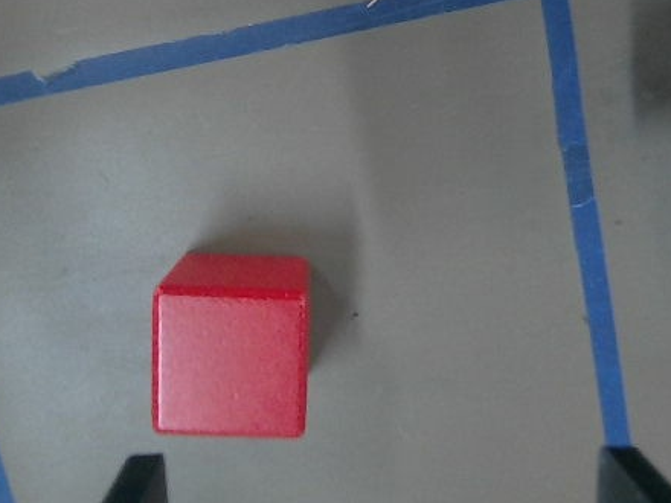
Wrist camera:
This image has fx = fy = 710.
Must the end effector translate rightward to align with the red block?
=> no
How much approach distance remains between the fingertips and the red block?
=> 0.068 m
Teleop check: in the wrist view, should I jog up or down to line up with the red block, and how far?
=> up by 0.004 m
